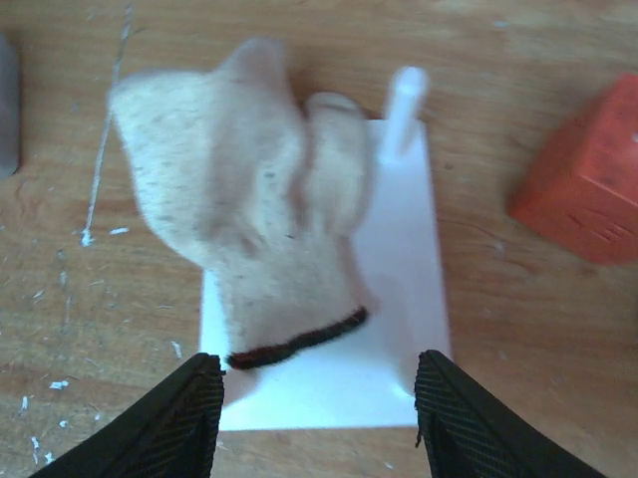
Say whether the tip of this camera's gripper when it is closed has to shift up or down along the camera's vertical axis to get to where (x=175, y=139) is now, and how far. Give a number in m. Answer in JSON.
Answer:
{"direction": "up", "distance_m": 0.070}

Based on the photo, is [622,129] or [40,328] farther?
[40,328]

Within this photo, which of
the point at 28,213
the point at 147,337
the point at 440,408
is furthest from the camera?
the point at 28,213

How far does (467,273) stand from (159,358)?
0.168 meters

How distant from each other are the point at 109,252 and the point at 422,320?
17.4 centimetres

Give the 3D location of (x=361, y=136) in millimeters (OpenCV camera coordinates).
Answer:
(25, -54, 208)

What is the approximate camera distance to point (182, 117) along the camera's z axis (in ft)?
0.473

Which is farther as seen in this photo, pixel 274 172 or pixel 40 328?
pixel 40 328

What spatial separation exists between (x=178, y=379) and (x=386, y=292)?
0.429 ft

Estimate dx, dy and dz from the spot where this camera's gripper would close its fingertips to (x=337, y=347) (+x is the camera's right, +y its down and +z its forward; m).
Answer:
(0.009, 0.019, 0.089)

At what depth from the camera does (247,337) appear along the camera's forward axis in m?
0.179

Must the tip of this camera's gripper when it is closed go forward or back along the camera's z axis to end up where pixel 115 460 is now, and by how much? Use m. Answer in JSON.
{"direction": "back", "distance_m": 0.043}

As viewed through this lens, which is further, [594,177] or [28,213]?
[28,213]

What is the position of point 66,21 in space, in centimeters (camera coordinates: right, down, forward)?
(-17.4, -15.0, 26.7)

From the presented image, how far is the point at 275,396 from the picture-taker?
17.9cm

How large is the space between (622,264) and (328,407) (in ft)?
0.575

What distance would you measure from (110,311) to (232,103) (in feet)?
0.438

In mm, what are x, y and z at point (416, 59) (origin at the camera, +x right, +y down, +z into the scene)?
(65, -115, 250)

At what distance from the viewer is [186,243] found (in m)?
0.166

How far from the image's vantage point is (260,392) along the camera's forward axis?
17.9cm

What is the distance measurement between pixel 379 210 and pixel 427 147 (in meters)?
0.058

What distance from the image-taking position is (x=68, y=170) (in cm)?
23.3

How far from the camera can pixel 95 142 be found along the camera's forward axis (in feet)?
0.781

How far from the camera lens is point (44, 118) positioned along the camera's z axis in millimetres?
245

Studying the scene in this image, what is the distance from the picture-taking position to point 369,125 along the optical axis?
219mm

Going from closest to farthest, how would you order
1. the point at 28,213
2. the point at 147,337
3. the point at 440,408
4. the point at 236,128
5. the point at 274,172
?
the point at 440,408, the point at 236,128, the point at 274,172, the point at 147,337, the point at 28,213

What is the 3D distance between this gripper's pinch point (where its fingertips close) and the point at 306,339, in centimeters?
8.0
